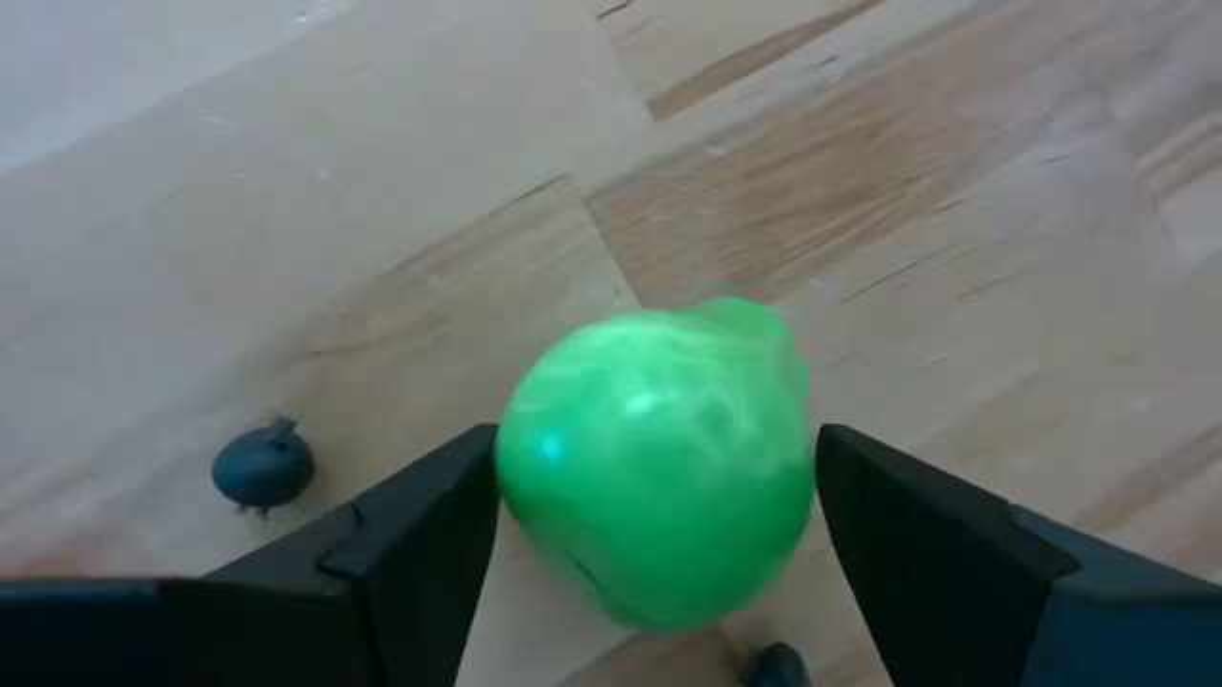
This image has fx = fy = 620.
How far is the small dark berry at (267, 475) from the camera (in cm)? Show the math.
Real span ≈ 1.4 cm
Opposite edges: (243, 434), (285, 505)
Span in pixels = sqrt((285 - 243)^2 + (505 - 434)^2) = 82 px
Distance = focal length * real span / span in pixels = 620 * 1.4 / 82 = 10.6 cm
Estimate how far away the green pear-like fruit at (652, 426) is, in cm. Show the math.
Real span ≈ 5.1 cm
Opposite edges: (634, 313), (685, 626)
Span in pixels = sqrt((685 - 634)^2 + (626 - 313)^2) = 317 px
Distance = focal length * real span / span in pixels = 620 * 5.1 / 317 = 10.0 cm
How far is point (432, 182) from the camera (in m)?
0.118
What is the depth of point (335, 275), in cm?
11.6
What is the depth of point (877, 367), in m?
0.132
